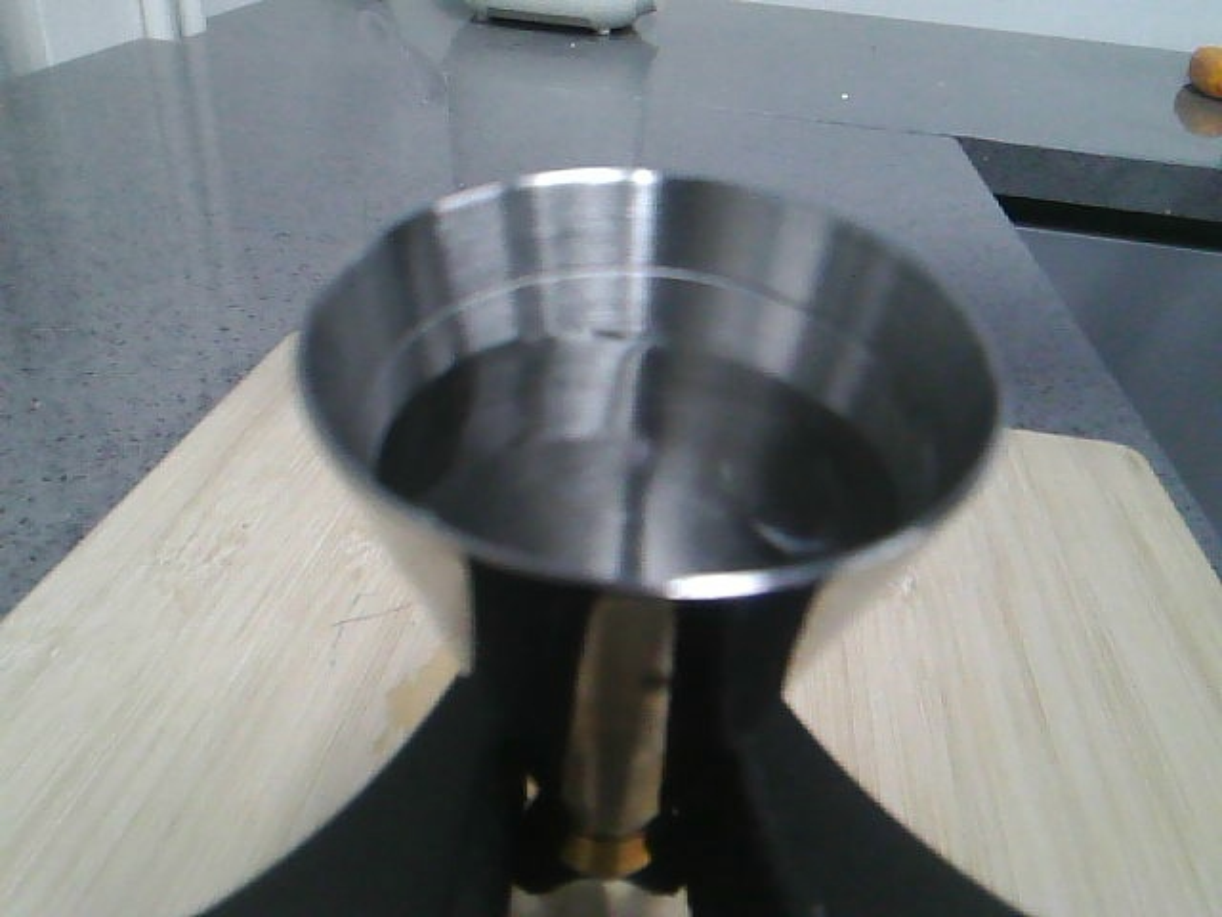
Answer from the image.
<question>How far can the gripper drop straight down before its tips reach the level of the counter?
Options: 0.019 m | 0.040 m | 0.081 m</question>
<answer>0.081 m</answer>
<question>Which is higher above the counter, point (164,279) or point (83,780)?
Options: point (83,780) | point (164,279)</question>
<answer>point (83,780)</answer>
